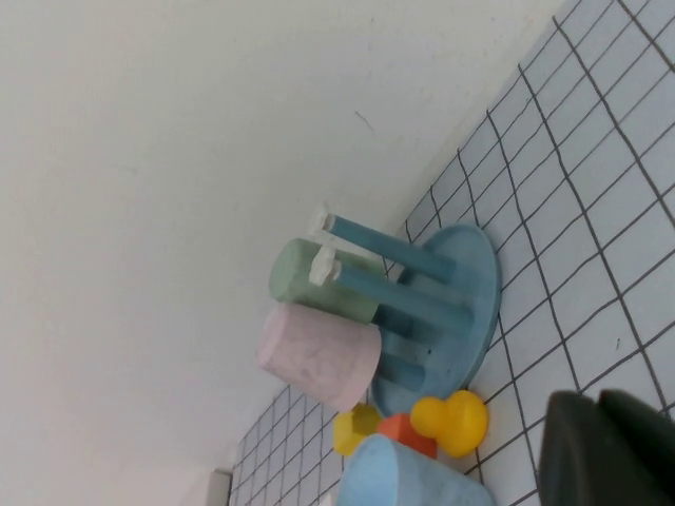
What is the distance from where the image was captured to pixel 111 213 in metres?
0.573

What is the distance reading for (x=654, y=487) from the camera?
0.084 m

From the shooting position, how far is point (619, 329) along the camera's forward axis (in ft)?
1.060

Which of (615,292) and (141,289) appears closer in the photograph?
(615,292)

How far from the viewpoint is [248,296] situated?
643 mm

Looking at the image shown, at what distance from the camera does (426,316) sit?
1.375ft

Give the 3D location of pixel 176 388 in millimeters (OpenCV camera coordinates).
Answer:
(-171, 144, 722)

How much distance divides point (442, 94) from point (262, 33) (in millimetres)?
150

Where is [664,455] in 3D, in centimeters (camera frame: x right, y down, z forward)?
(4.7, 2.8, 9.0)

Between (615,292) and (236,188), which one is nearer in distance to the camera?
(615,292)

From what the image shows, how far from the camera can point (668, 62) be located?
0.359 meters

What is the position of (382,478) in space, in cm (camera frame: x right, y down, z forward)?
(3.0, 12.3, 36.0)

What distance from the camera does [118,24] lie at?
0.473 m

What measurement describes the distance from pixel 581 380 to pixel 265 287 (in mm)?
362

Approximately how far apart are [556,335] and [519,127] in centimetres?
17.9

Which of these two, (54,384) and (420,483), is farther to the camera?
(54,384)

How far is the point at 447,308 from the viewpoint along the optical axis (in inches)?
16.61

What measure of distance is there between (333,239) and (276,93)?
0.125 metres

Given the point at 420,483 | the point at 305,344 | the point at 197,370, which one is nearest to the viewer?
the point at 420,483

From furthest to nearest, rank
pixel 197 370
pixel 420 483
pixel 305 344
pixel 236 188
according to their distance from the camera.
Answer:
pixel 197 370 → pixel 236 188 → pixel 305 344 → pixel 420 483

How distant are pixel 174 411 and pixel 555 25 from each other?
56.3 centimetres

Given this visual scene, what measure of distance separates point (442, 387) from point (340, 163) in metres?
0.221

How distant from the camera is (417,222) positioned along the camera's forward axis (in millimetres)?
559
